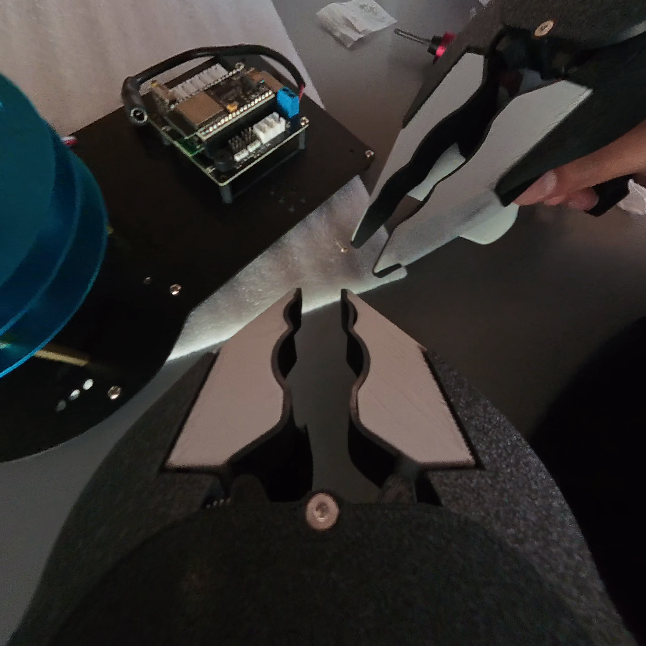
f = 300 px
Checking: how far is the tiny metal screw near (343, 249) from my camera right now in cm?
18.3 centimetres
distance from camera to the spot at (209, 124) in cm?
15.0 centimetres
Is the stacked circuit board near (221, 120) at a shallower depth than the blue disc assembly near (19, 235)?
no
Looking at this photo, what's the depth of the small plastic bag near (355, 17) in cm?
24.4 centimetres
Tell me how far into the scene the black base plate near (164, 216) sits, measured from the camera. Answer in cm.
16.7 centimetres
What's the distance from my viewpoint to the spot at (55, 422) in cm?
13.4 centimetres
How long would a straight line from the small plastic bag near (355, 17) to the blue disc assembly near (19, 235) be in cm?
30.2 centimetres
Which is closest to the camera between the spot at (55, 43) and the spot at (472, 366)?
the spot at (472, 366)
